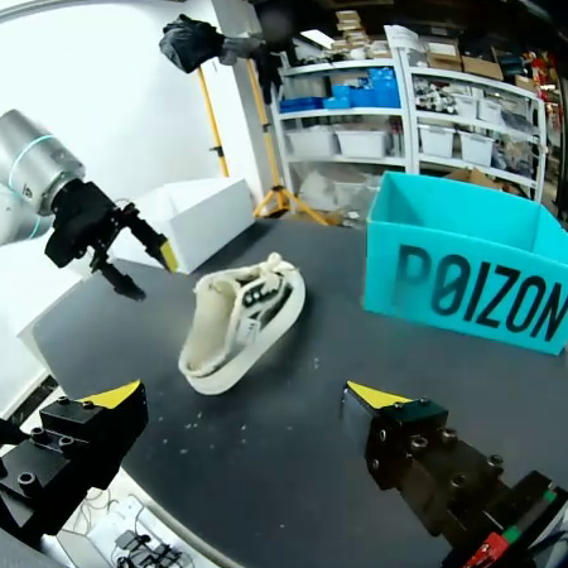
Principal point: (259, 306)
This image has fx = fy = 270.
1. What are the coordinates, in cm, of the shoebox in a camera-centered frame with axes x right, y up, z forward?
[30.5, 0.4, 26.5]
2. how far is the shoe from the camera along each axis (x right, y up, z forward)? give three numbers in cm.
[-1.0, -2.9, 34.5]
